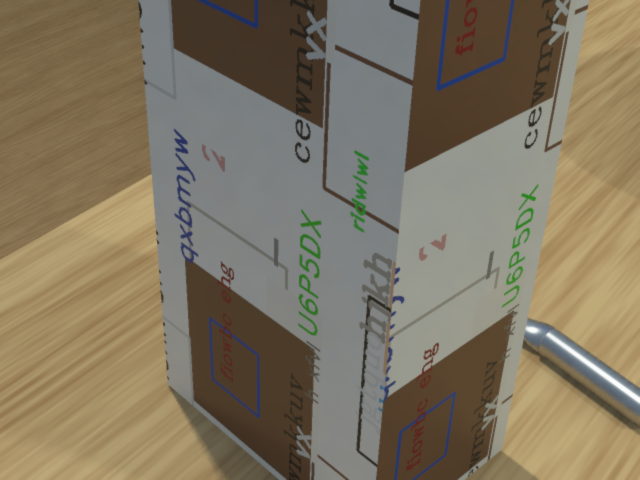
What's the spatial distance between the surface at (260, 378) and the surface at (137, 34)? 224.2cm
What's the distance between the surface at (556, 62) and the surface at (171, 97)? 10.2cm
Work out how far the surface at (534, 326) is from the camera's viewpoint. 36.9cm
What is the distance between the camera and the surface at (556, 62)? 24.2cm
